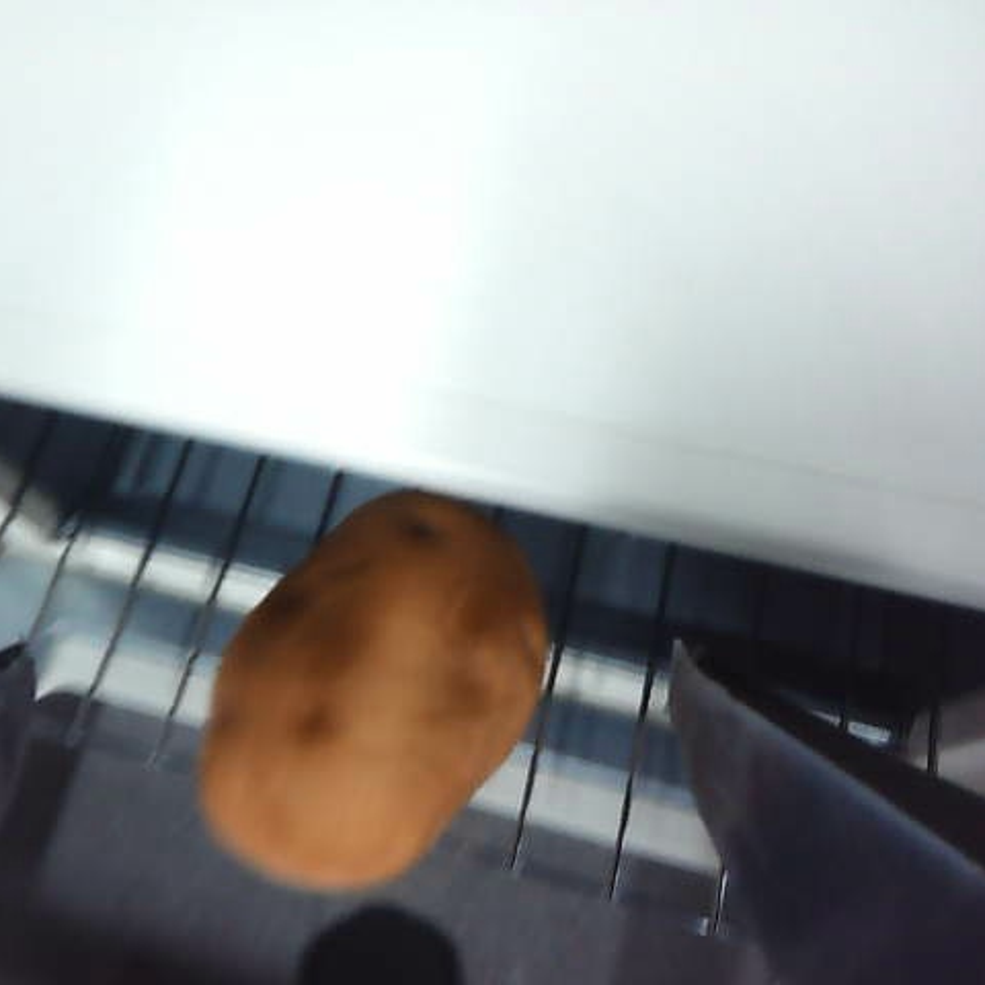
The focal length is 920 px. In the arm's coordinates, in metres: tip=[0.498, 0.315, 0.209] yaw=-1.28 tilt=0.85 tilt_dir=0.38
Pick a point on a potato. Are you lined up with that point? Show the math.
Potato: pixel (378, 684)
Going straight down, the gripper lands at: (389, 735)
Gap right in the picture ~ -0.002 m
Gap up in the picture ~ 0.009 m
Picture right, in the arm's axes = (cos(yaw), sin(yaw)) = (cos(-1.28), sin(-1.28)) = (0.287, -0.958)
Picture up, in the arm's axes = (-sin(yaw), cos(yaw)) = (0.958, 0.287)
Move = gap right * picture right + gap up * picture up = -0.002 * (0.287, -0.958) + 0.009 * (0.958, 0.287) = (0.008, 0.004) m
Goal = tip + move = (0.498, 0.315) + (0.008, 0.004) = (0.506, 0.319) m
Distance to move = sqrt(0.008**2 + 0.004**2) = 0.009 m
Lined up (within 0.02 m)? 0.009 < 0.02, so yes
